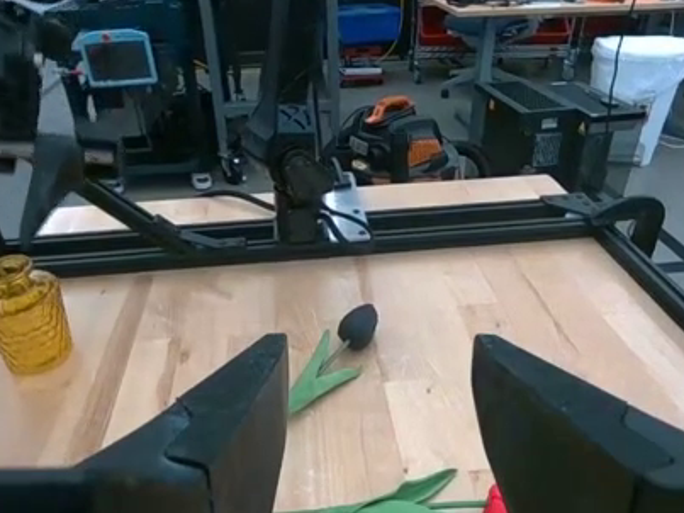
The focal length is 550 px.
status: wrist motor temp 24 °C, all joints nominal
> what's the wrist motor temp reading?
The wrist motor is at 24 °C.
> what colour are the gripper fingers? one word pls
Black
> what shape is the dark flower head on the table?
roughly egg-shaped
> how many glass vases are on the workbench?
just one
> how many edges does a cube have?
12 edges
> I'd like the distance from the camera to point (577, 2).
About 292 cm.
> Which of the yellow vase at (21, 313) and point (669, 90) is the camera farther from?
Point (669, 90).
